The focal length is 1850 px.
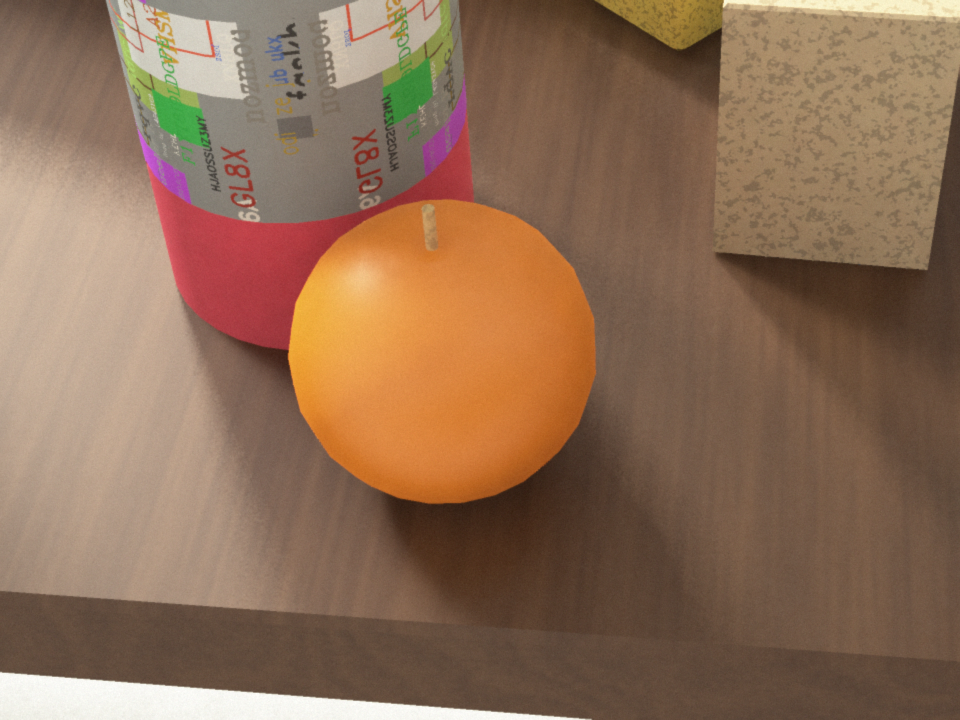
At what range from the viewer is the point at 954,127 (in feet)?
1.564

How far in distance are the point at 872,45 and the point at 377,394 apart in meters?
0.133

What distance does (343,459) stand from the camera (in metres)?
0.379

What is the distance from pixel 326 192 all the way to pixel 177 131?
1.35 inches

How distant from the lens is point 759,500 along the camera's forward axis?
0.395 meters

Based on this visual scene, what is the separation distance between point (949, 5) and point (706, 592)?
13.4 cm

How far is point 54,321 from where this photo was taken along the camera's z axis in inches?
17.57

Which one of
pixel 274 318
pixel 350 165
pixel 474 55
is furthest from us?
pixel 474 55

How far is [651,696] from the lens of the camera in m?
0.383

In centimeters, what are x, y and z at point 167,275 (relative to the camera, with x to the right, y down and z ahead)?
(-7.7, -2.1, 45.5)

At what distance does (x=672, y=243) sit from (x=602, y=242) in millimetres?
17

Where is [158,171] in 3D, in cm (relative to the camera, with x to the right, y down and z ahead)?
(-7.2, -4.2, 41.6)

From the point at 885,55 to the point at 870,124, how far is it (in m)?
0.019

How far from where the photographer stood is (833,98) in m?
0.409

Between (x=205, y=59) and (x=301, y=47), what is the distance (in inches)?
0.80

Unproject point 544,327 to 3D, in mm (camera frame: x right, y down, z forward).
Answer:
(13, -6, 366)

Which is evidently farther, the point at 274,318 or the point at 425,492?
the point at 274,318

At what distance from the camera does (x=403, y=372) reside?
35.9cm

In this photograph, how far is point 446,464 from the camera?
0.368 m

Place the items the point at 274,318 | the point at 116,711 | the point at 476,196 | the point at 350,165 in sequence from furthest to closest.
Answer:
the point at 116,711, the point at 476,196, the point at 274,318, the point at 350,165

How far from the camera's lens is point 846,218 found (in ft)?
1.421

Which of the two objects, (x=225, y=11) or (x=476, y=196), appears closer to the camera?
(x=225, y=11)
